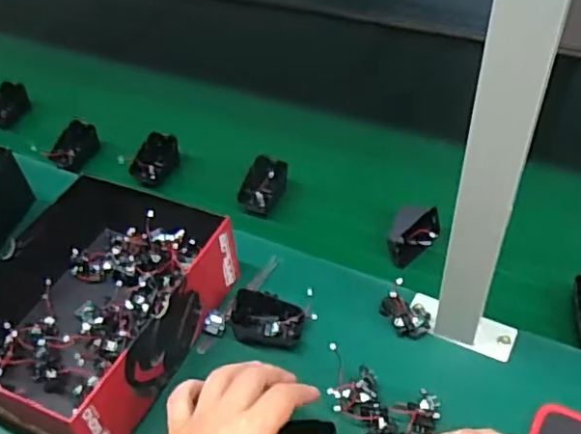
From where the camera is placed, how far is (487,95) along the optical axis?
0.383 metres

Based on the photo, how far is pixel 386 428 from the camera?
1.649 feet

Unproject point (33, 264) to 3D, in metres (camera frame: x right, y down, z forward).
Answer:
(-0.260, 0.048, 0.607)

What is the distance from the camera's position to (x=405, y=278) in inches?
25.30

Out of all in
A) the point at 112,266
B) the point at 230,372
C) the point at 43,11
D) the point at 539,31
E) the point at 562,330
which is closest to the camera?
the point at 539,31

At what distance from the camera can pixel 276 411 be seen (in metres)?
0.417

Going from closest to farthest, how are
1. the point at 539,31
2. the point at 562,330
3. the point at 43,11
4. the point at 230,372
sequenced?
the point at 539,31
the point at 230,372
the point at 562,330
the point at 43,11

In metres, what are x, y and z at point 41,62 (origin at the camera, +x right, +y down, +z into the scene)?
(-0.382, -0.237, 0.924)

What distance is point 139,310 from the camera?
584 millimetres

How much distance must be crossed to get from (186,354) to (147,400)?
0.061 m

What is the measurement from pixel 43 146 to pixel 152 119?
0.145m

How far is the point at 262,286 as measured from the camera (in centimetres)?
62.7

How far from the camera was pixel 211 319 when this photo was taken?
0.593 meters

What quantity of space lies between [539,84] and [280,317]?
0.325 meters

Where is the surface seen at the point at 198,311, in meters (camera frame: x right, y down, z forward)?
(-0.090, 0.091, 0.585)

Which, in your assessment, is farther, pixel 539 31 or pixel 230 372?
pixel 230 372

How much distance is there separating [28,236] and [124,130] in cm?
25.7

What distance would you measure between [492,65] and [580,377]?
0.313 meters

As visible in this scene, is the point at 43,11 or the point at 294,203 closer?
the point at 294,203

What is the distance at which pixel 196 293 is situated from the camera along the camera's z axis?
1.848ft

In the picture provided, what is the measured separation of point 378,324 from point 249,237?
0.174 meters

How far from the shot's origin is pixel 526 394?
1.747 ft

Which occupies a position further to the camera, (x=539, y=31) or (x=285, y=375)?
(x=285, y=375)
